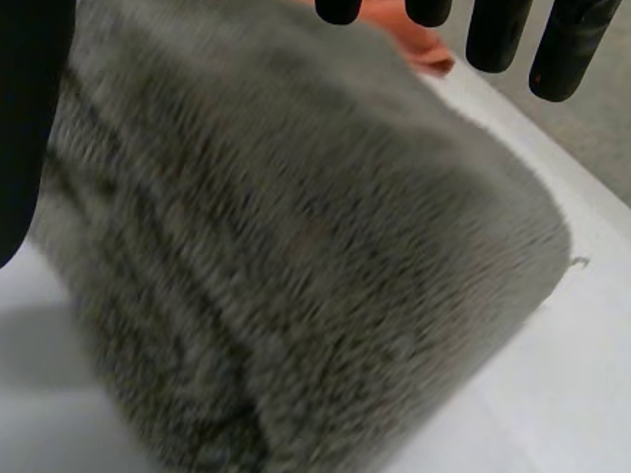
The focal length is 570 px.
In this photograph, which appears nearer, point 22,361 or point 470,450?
point 22,361

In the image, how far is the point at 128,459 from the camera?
0.119 meters

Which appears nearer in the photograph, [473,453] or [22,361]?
[22,361]

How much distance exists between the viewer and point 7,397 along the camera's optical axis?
0.116 metres

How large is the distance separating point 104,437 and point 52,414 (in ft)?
0.038

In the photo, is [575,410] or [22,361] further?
[575,410]

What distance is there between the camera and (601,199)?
596mm

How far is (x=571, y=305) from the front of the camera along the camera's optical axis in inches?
12.28

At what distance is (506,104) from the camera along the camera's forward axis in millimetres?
736

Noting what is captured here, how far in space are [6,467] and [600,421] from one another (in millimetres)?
222

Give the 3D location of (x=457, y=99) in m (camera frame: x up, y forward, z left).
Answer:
(0.134, 0.550, -0.139)

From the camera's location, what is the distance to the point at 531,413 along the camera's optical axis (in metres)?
0.213

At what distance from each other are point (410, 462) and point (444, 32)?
78.8cm

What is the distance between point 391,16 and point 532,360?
0.353 m

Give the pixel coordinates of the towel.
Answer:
(292, 262)

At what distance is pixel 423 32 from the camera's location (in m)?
0.532

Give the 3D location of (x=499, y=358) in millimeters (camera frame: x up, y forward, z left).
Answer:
(-50, 230, -75)

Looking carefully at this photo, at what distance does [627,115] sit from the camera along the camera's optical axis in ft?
2.180
